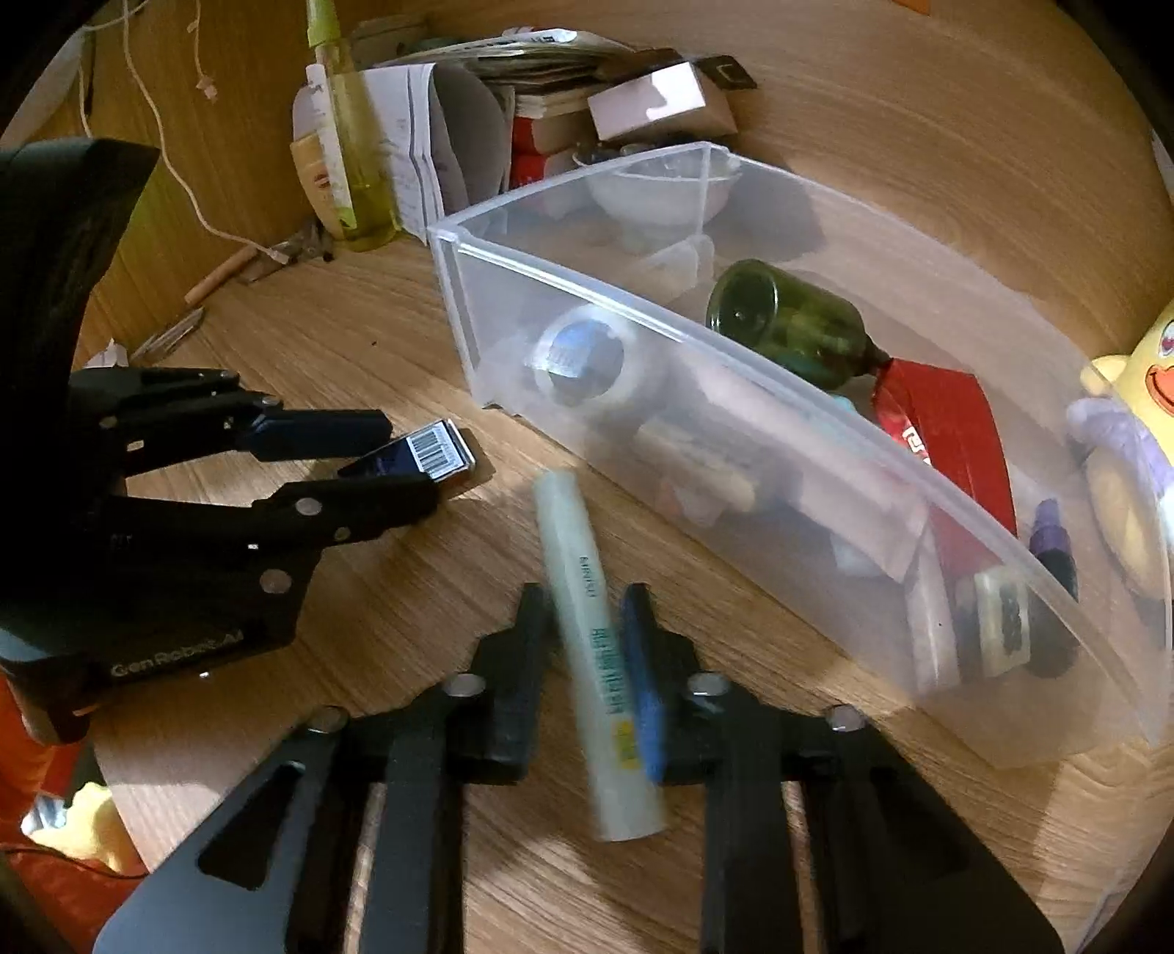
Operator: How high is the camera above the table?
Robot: ~5.0 in
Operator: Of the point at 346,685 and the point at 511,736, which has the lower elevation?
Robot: the point at 346,685
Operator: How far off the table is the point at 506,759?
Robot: ~2.1 in
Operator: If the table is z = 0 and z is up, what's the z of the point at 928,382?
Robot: ~1.2 in
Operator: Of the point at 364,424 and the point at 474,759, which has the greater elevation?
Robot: the point at 474,759
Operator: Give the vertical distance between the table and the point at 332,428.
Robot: ~1.0 in
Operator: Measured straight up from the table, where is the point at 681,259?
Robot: ~0.7 in
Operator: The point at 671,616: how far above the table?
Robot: ~0.0 in
